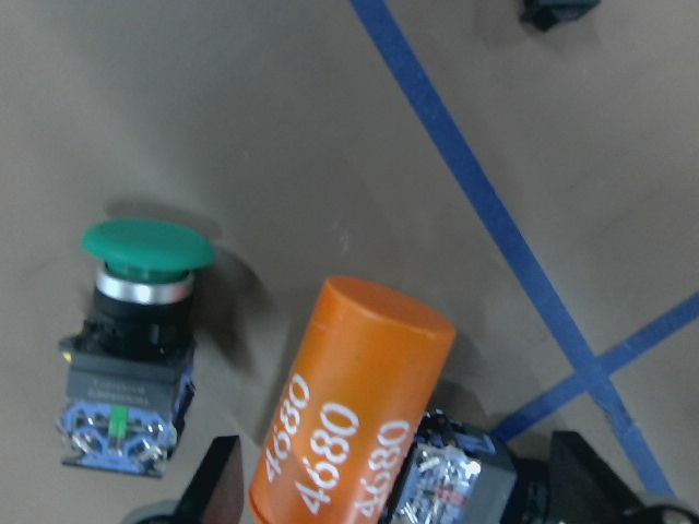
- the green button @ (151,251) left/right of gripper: Left.
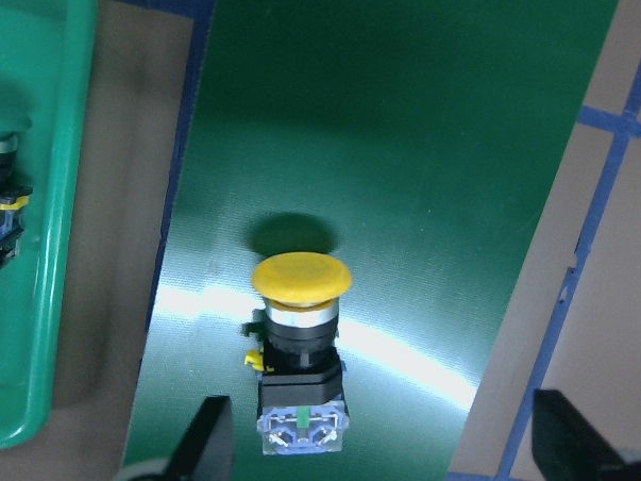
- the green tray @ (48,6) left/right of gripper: Left.
